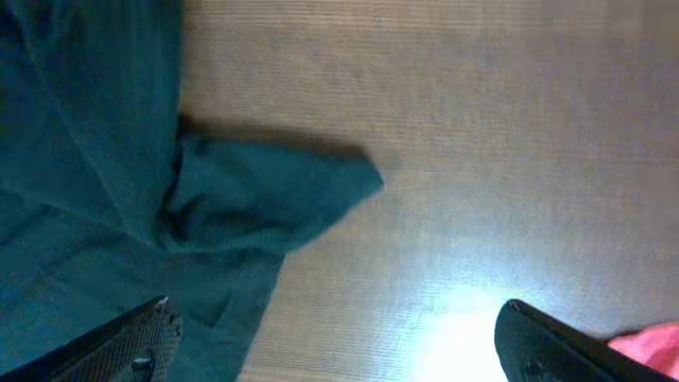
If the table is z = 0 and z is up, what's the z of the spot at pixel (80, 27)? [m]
0.02 m
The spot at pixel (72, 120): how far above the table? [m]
0.02 m
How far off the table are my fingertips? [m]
0.14 m
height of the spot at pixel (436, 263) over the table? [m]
0.00 m
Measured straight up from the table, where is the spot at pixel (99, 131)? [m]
0.02 m
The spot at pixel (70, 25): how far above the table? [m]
0.02 m
